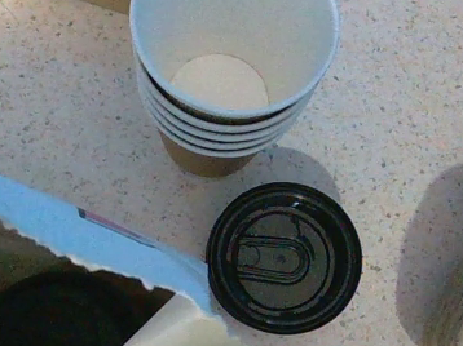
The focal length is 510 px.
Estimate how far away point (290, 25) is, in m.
0.243
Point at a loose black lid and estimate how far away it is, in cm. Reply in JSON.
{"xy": [285, 257], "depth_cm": 31.2}
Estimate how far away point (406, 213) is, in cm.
34.9
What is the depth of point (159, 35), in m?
0.247
